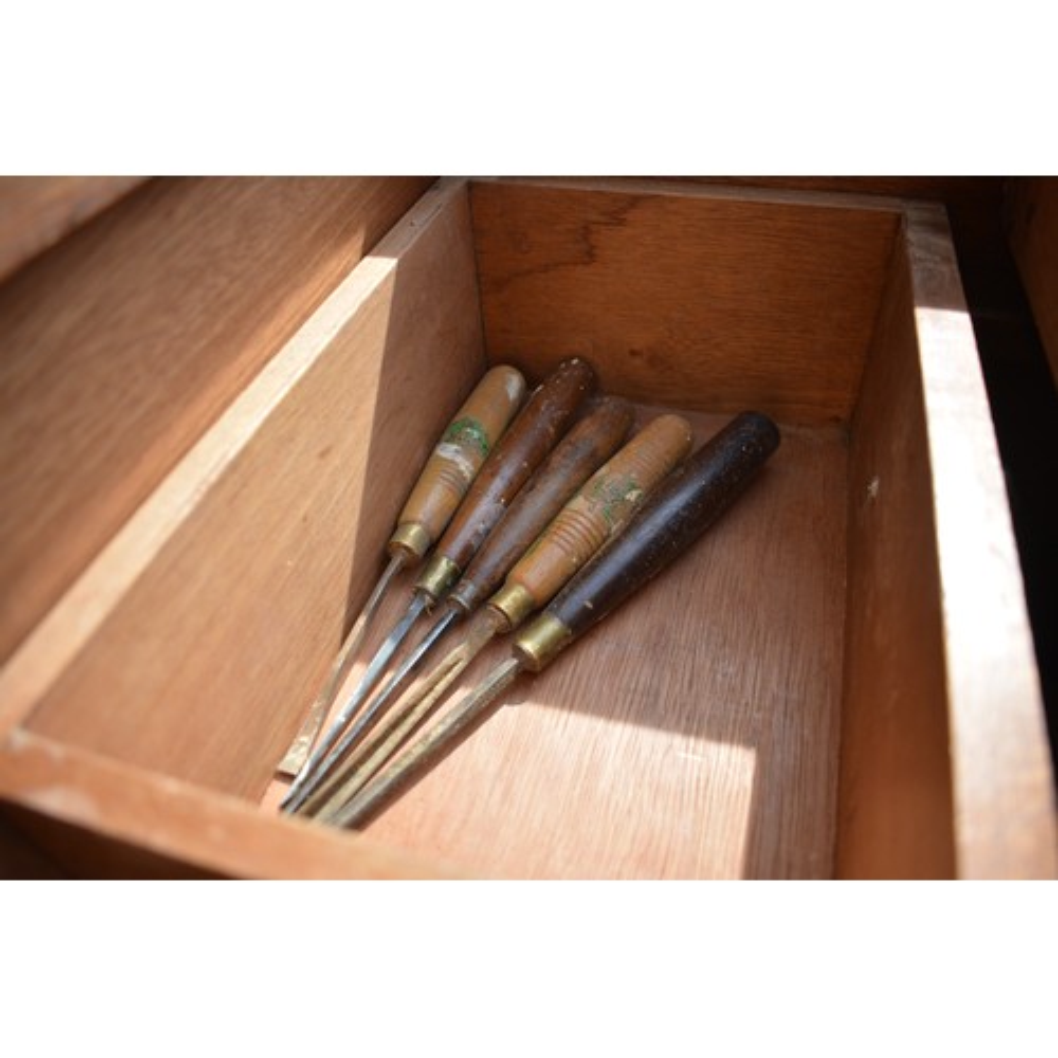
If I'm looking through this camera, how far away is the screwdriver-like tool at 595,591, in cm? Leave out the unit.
49.5
